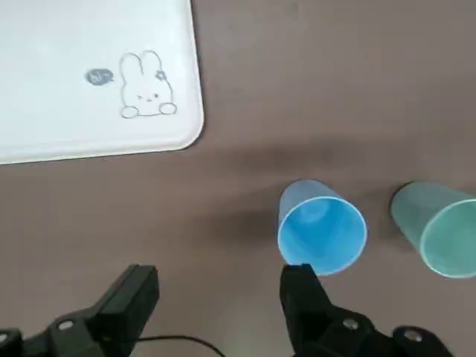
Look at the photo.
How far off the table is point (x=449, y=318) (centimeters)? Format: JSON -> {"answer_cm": 0.0}
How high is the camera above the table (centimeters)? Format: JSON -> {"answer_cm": 30.5}
